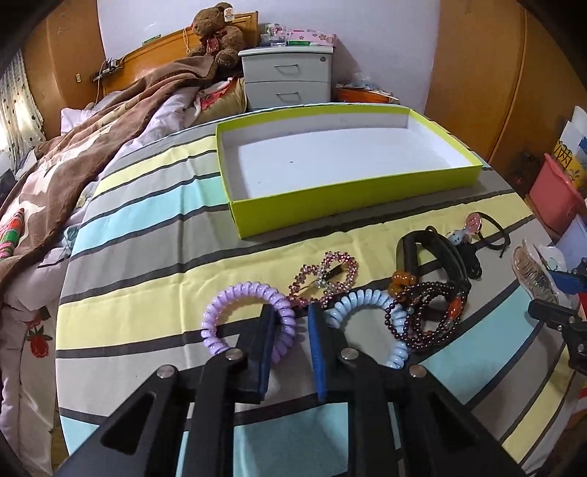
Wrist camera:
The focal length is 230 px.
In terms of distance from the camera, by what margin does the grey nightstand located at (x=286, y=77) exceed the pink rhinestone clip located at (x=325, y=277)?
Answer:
about 61.8 centimeters
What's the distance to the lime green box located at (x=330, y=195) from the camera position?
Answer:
about 14.7 centimeters
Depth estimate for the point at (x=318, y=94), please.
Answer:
about 80.4 centimeters
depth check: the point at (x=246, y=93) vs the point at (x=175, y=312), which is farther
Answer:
the point at (x=246, y=93)
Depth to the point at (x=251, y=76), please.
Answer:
about 76.0 centimeters
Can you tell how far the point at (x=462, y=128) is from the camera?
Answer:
about 65.3 centimeters
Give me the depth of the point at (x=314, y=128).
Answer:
about 25.0 centimeters
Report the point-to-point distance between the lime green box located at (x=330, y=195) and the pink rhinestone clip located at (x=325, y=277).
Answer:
about 5.6 centimeters
